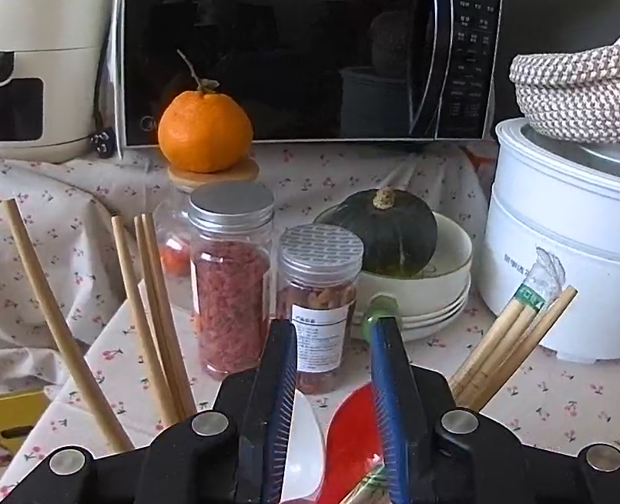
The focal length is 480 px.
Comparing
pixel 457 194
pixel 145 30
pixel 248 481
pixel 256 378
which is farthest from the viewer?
pixel 457 194

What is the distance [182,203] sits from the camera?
0.41 metres

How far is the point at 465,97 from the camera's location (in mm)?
546

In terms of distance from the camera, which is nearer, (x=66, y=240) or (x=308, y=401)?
(x=308, y=401)

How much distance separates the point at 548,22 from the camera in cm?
62.6

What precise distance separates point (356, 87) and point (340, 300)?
0.958ft

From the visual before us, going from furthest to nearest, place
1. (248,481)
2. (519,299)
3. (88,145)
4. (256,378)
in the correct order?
(88,145) > (519,299) > (256,378) > (248,481)

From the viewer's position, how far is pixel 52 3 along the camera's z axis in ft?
1.40

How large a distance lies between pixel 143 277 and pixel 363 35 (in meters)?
0.41

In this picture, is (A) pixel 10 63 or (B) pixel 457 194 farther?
(B) pixel 457 194

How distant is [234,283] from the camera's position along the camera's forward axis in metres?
0.32

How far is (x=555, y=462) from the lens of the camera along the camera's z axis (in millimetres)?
72

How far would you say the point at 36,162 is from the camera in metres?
0.49

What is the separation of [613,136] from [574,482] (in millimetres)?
366

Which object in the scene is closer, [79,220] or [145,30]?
[145,30]

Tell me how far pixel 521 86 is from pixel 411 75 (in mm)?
155

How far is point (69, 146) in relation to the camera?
0.52 m

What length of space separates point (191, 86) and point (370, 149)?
251 millimetres

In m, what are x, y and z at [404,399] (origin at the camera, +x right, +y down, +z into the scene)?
(0.018, 0.029, 0.088)

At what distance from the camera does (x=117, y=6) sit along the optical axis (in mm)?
410

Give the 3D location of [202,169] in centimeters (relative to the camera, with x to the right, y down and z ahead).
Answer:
(-9.1, -6.9, 39.3)

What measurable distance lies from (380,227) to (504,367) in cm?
26.3

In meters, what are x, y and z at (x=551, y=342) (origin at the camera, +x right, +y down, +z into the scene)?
(0.215, 0.085, 0.383)
